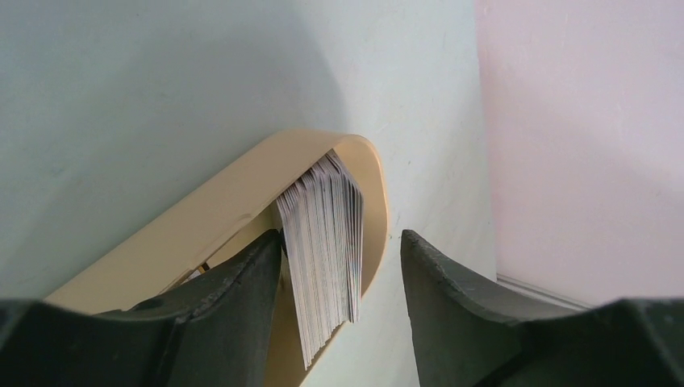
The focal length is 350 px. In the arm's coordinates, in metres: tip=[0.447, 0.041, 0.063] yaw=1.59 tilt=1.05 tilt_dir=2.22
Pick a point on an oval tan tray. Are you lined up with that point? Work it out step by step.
Oval tan tray: at (205, 229)
Going straight down, the gripper lands at: (326, 231)
Error right in the image ≈ -0.049 m
Error up in the image ≈ 0.016 m
Image right, in the arm's axes = (cos(yaw), sin(yaw)) = (cos(1.59), sin(1.59)) = (-0.019, 1.000)
Image up, in the arm's axes = (-sin(yaw), cos(yaw)) = (-1.000, -0.019)
Move = error right · image right + error up · image up = -0.049 · (-0.019, 1.000) + 0.016 · (-1.000, -0.019) = (-0.015, -0.049) m
Target = tip + move = (0.447, 0.041) + (-0.015, -0.049) = (0.432, -0.008) m
Distance to move = √((-0.015)² + (-0.049)²) = 0.051 m
Lined up (within 0.02 m)? 0.051 ≥ 0.02, so no
